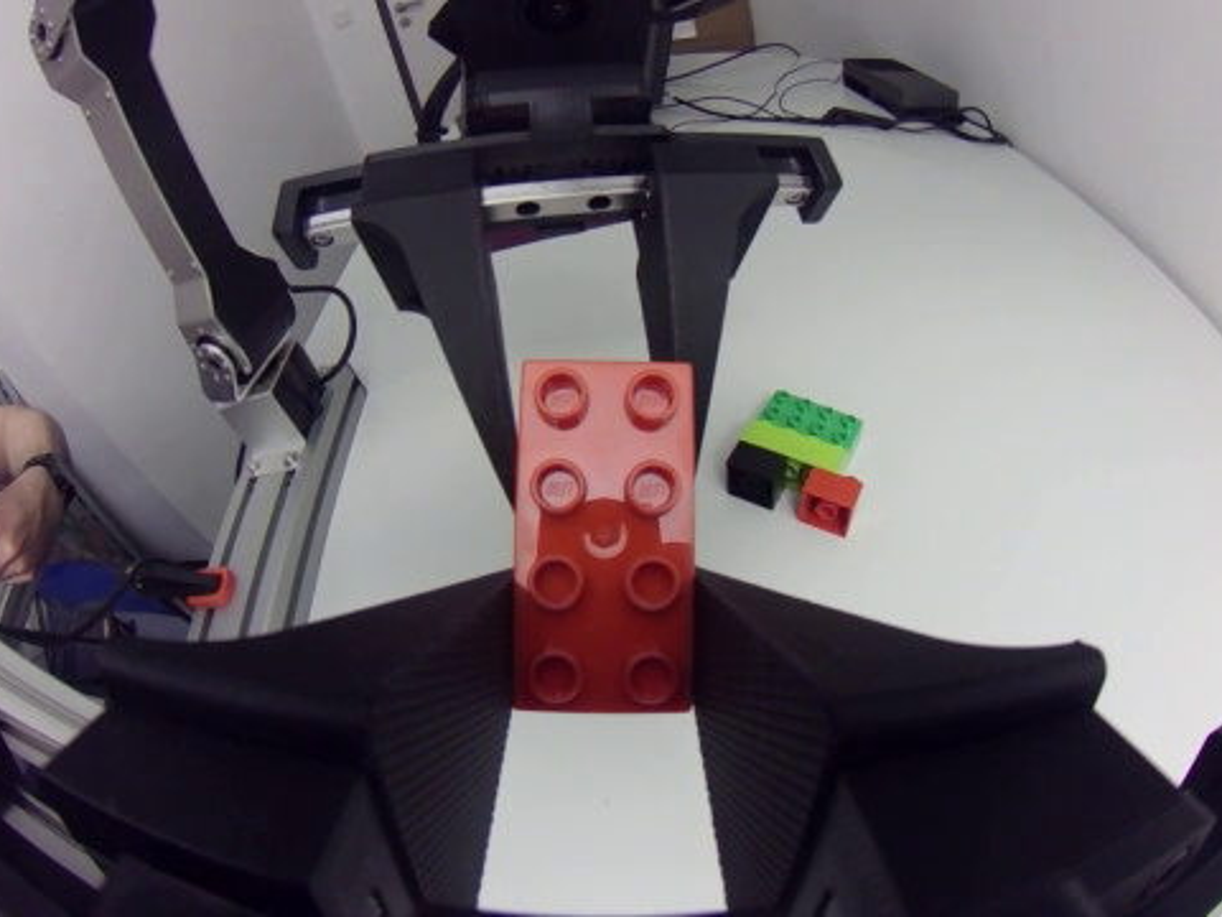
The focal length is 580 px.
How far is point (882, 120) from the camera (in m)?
0.73
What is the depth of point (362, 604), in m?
0.34
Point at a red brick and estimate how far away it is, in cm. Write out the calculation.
Position in the image: (602, 485)
Edges: (603, 362), (603, 711)
Size in pixels = 711 - 362 = 349 px
Actual size ~ 6.1 cm
Depth = focal length * actual size / size in pixels = 580 * 6.1 / 349 = 10.1 cm
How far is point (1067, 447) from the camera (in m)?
0.32
